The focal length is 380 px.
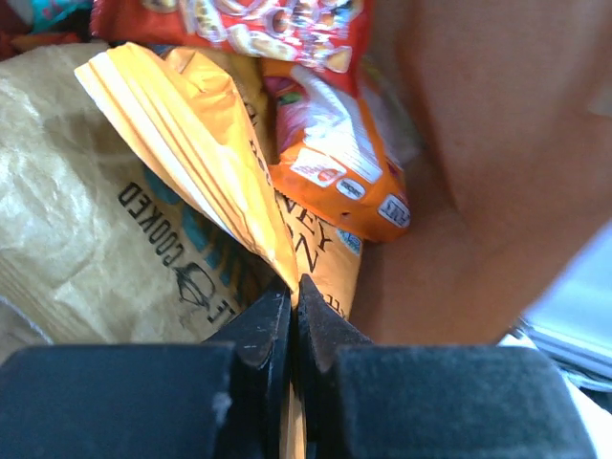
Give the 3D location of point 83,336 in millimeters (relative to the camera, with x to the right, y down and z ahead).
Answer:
(-85, 41, 146)

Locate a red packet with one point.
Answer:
(258,24)

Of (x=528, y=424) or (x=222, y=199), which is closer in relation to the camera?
(x=528, y=424)

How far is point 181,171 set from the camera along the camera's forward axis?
0.119 metres

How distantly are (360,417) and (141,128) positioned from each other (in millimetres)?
110

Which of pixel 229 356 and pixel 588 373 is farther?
pixel 588 373

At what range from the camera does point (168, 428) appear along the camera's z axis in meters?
0.029

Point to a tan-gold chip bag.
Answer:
(76, 220)

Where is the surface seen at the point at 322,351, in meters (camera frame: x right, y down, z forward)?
(0.005, 0.023, 0.072)

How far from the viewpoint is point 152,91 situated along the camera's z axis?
0.113 m

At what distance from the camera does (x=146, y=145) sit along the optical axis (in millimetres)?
115

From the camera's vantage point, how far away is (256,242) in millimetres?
122

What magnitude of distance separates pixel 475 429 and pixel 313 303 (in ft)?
0.251

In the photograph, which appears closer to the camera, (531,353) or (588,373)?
(531,353)

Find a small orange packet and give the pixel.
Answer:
(335, 162)

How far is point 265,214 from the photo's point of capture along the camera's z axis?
125 mm

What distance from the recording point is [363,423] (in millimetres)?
30

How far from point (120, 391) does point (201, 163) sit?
96mm

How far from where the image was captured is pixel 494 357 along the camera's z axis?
33mm

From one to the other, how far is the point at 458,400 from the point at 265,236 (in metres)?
0.096

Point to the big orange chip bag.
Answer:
(191, 124)
